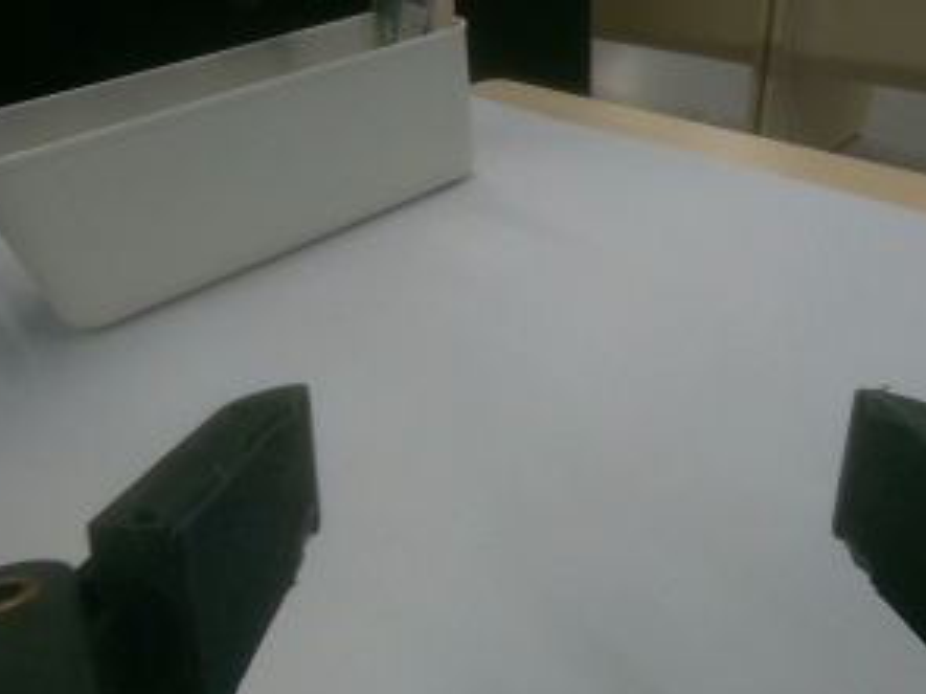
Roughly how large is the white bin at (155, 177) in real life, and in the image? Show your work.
Physical span ≈ 25.6 cm
Edges: (1, 229), (466, 109)
Span in pixels = sqrt((466 - 1)^2 + (229 - 109)^2) = 480 px
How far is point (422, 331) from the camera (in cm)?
32.7
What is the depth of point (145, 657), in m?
0.066
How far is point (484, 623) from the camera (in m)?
0.206
